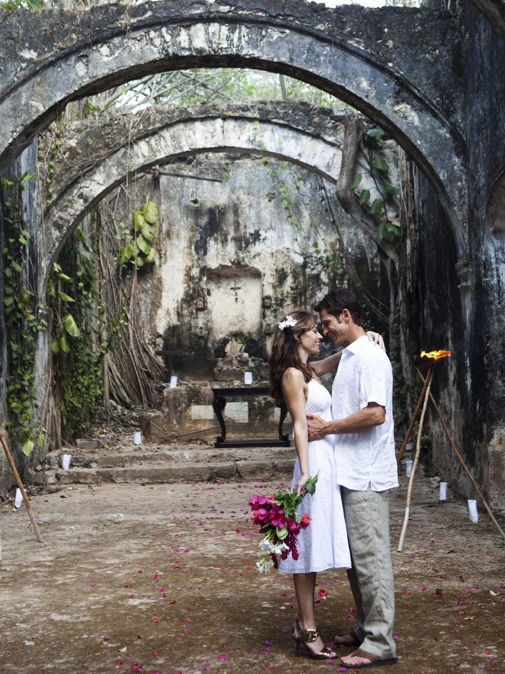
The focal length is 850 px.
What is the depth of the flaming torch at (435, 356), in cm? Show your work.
Endpoints: (419, 356), (451, 354)
Real size: about 22.7 cm
Size in pixels = sqrt((451 - 419)^2 + (356 - 354)^2) = 32 px
Depth = focal length * real size / size in pixels = 850 * 22.7 / 32 = 603.0 cm
